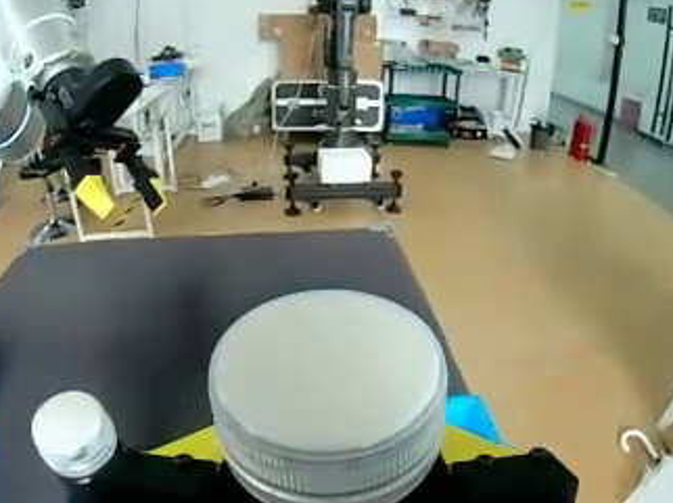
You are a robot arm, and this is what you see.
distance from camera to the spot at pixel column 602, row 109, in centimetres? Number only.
352.3

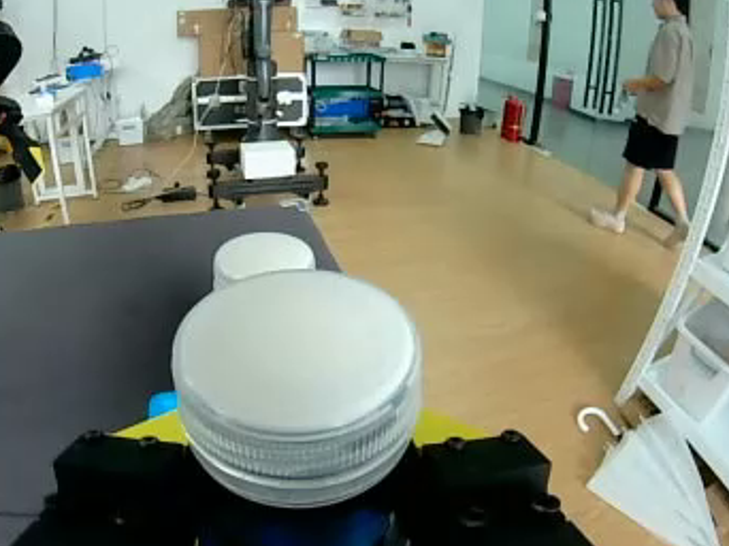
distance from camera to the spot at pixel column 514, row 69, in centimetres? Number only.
399.5

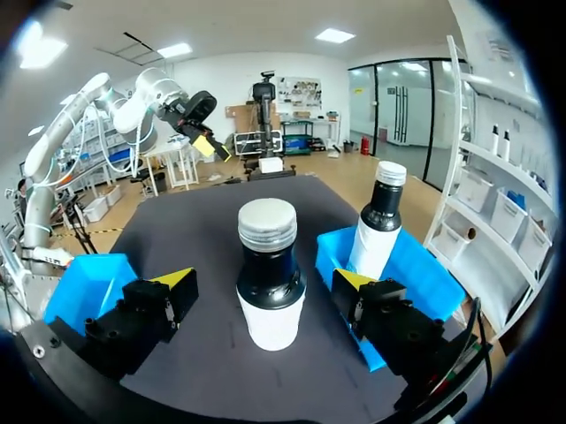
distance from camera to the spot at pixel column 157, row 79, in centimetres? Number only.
33.1

